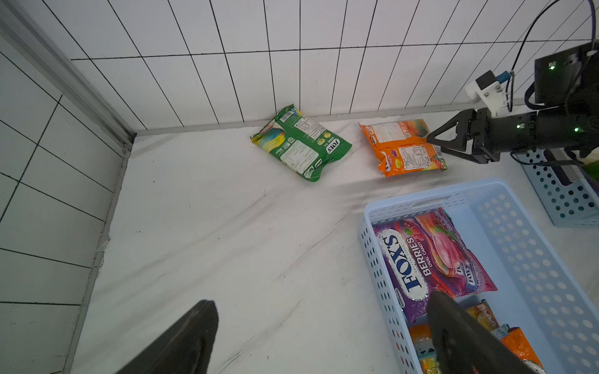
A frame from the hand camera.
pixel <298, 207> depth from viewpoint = 39.3 cm
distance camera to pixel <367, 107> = 51.9 cm
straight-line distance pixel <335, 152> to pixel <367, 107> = 17.0 cm
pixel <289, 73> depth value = 42.0 cm
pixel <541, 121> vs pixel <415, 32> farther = pixel <415, 32>
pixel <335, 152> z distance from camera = 43.4 cm
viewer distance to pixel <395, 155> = 42.5 cm
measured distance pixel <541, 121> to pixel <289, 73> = 39.9 cm
